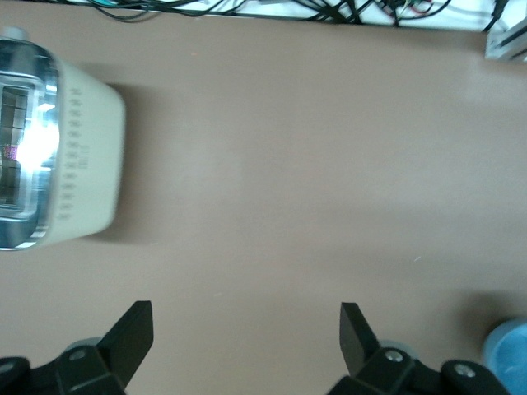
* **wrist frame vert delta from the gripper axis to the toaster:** 14.4 centimetres up
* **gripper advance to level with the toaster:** 23.1 centimetres
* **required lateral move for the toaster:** left
